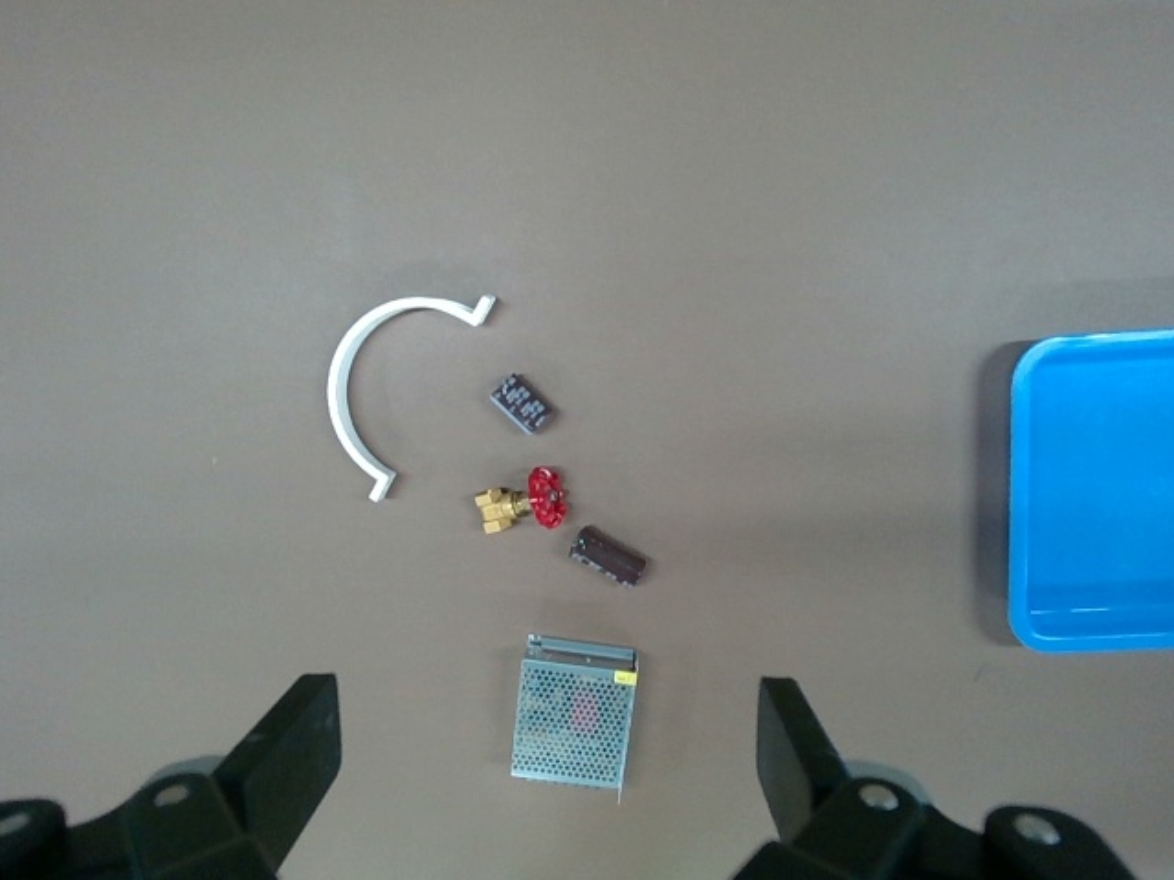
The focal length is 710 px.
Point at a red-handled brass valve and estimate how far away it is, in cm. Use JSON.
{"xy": [543, 499], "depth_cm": 57.6}
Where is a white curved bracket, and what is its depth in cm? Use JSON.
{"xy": [474, 316], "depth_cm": 58.1}
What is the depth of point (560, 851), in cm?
66.5
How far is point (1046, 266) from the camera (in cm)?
58.0
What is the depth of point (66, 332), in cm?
61.7
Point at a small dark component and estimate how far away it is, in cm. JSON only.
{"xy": [593, 549], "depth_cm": 60.4}
